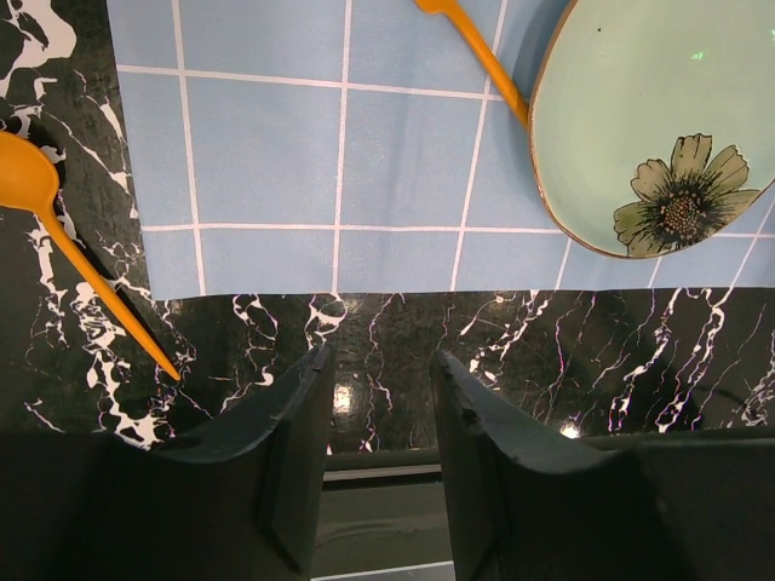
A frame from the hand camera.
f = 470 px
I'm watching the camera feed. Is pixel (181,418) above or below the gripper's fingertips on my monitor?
Below.
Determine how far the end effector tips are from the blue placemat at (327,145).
0.162 m.
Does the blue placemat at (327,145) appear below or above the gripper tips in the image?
Above.
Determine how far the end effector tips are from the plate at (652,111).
0.256 m.
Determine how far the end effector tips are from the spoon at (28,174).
0.217 m.
